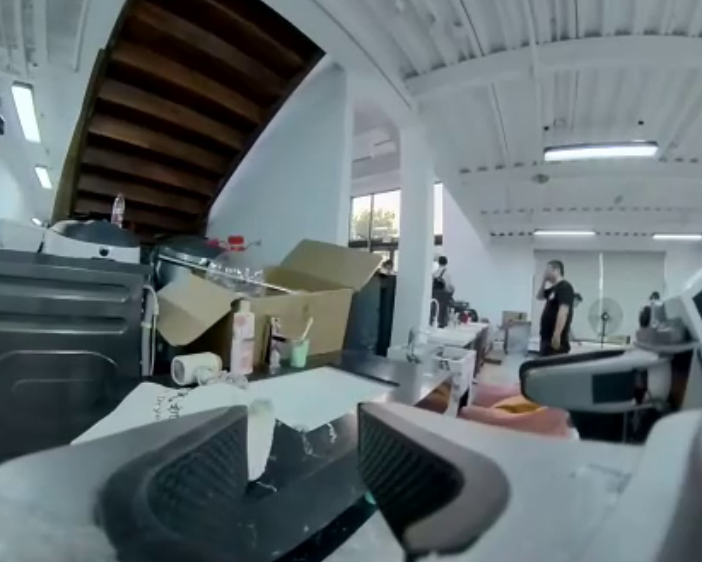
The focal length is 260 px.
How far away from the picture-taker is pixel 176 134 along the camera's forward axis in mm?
1459

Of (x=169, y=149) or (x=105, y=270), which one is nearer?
(x=105, y=270)

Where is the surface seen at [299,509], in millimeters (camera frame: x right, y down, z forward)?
(-49, 280, 251)

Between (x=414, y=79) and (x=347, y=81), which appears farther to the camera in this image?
(x=414, y=79)

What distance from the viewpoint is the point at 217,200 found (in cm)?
218.2

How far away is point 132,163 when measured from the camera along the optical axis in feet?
4.614

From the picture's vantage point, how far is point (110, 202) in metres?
1.529

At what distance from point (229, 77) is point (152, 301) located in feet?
5.309

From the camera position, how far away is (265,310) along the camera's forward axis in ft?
2.586

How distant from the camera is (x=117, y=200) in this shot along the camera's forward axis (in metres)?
1.077

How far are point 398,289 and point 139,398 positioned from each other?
1908 mm

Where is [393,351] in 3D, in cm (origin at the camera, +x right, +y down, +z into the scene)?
(26.5, 42.4, 156.0)

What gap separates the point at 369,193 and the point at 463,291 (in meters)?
2.963

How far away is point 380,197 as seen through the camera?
16.926 feet

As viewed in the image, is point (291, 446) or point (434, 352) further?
point (434, 352)

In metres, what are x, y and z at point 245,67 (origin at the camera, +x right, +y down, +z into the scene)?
(-0.630, -1.410, 1.282)

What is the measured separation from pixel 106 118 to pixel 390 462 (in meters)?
2.225

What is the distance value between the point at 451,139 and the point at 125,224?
132.58 inches

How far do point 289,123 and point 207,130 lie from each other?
0.621 m

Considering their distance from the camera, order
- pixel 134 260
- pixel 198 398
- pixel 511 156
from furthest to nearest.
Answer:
pixel 511 156
pixel 134 260
pixel 198 398

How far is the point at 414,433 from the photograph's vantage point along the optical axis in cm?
8.5

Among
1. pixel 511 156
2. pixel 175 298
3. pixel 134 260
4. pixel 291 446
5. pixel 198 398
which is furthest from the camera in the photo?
pixel 511 156

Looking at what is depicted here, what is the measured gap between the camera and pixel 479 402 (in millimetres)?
1611
